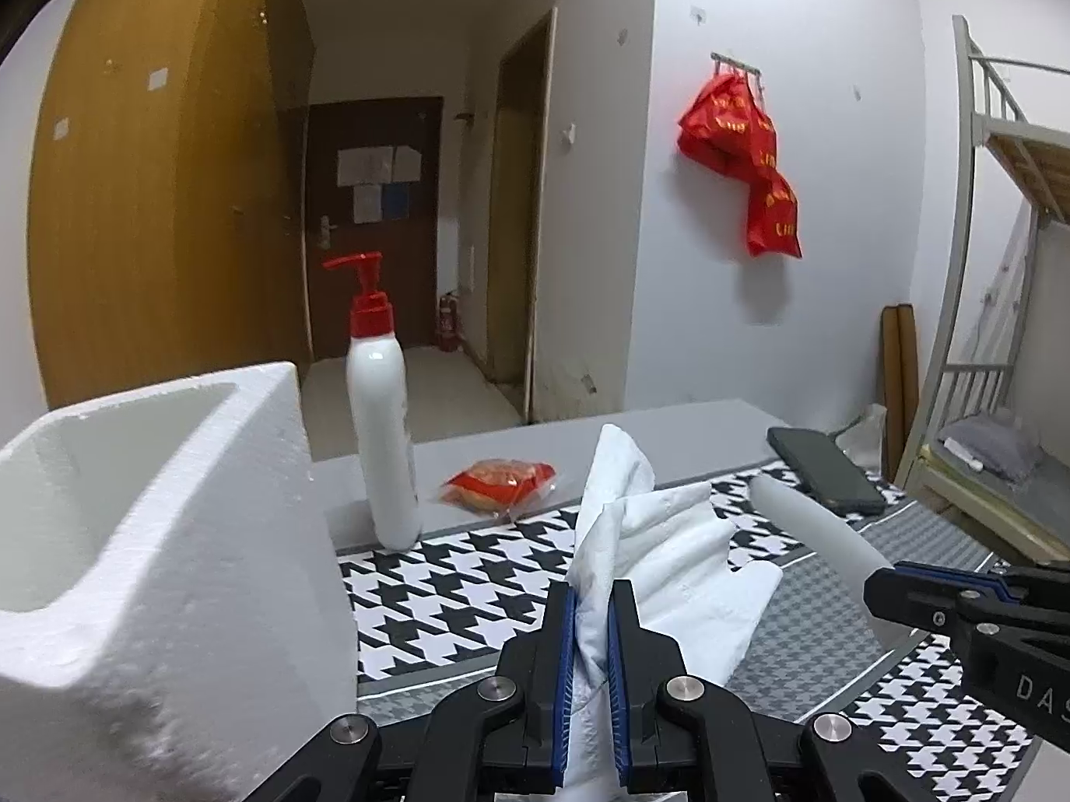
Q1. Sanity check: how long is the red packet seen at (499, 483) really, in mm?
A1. 83 millimetres

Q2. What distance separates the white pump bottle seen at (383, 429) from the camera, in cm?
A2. 27.5 centimetres

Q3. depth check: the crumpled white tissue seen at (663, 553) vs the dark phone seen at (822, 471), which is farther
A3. the dark phone

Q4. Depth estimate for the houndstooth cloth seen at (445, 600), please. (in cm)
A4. 28.2 centimetres

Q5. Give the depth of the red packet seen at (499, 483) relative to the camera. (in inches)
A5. 14.4 inches

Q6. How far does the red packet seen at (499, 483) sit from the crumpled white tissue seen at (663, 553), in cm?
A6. 24.0 centimetres

